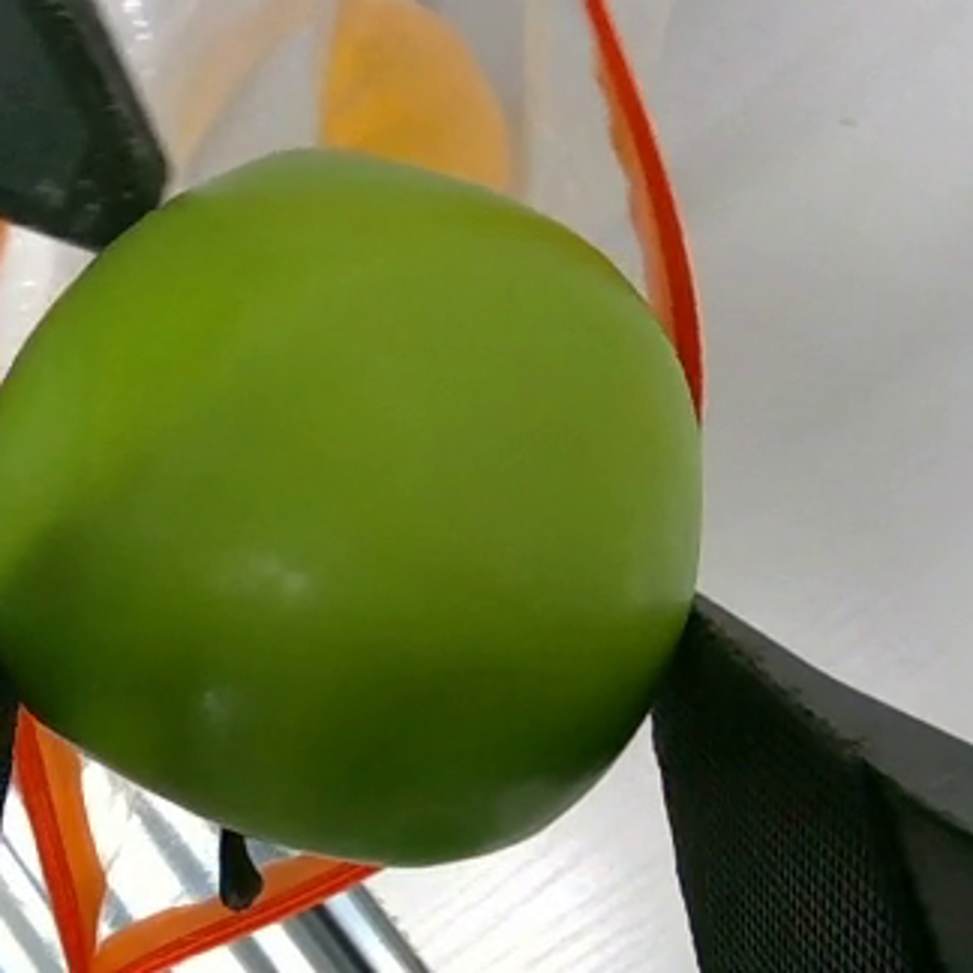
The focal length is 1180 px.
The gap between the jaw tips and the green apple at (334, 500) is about 0.05m.
